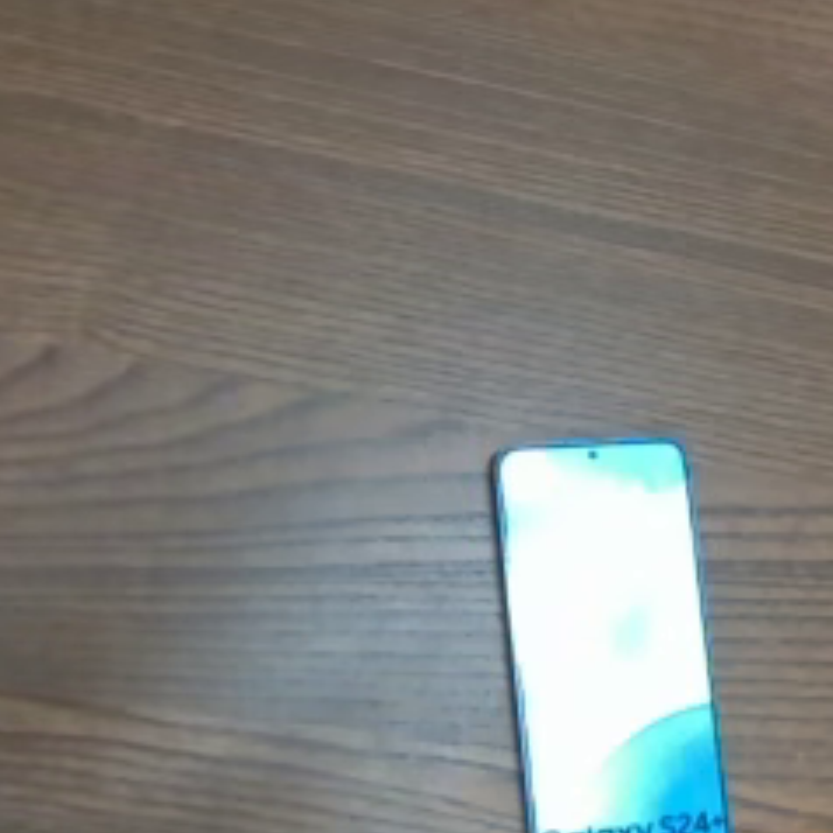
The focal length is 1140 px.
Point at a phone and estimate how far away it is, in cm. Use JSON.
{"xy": [589, 495], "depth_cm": 42.1}
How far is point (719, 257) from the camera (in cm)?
45.5
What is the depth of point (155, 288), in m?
0.407
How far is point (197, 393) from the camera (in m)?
0.405
